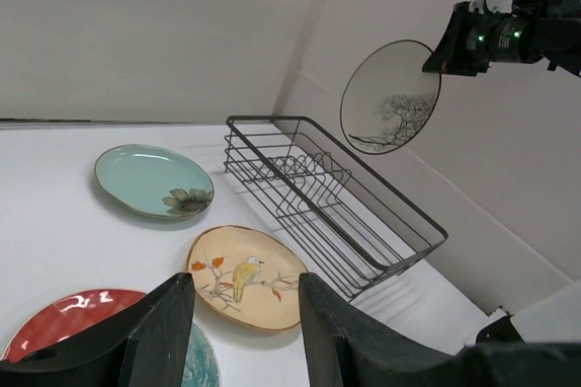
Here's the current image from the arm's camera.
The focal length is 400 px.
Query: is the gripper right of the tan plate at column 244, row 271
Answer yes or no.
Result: yes
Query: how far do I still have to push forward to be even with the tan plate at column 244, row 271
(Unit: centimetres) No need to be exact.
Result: 25 centimetres
